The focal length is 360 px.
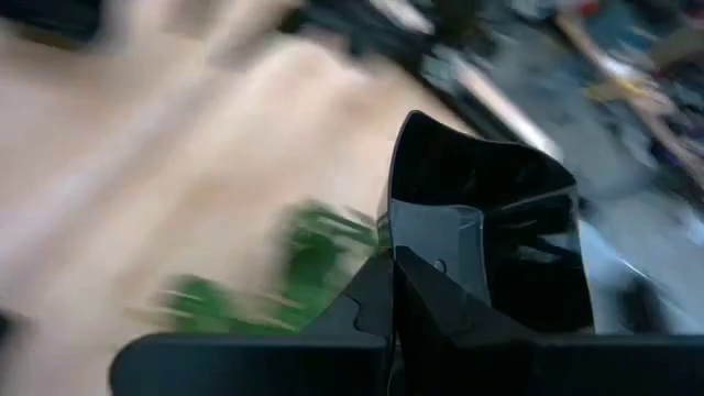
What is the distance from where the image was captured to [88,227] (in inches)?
9.87

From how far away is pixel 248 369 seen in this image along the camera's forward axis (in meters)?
0.04

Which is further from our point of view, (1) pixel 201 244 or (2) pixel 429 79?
(2) pixel 429 79

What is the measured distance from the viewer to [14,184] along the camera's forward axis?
237mm

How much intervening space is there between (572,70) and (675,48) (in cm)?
66.9

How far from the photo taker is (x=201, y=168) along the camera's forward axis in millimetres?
315

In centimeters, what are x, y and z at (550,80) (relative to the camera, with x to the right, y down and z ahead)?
(175.2, -105.9, 314.9)

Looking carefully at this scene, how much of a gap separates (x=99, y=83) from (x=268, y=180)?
0.527 ft

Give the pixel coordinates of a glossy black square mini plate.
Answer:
[483,238]

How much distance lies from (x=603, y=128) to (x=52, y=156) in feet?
13.75

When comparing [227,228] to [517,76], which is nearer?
[227,228]

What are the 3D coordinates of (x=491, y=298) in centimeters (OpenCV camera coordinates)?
(6.0, 4.3, 15.4)

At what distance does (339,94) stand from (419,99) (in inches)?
6.36

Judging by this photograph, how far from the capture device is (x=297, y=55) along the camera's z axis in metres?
0.44

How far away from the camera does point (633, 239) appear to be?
284.6 centimetres

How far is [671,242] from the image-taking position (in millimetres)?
3268

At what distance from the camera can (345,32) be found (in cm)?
51.0
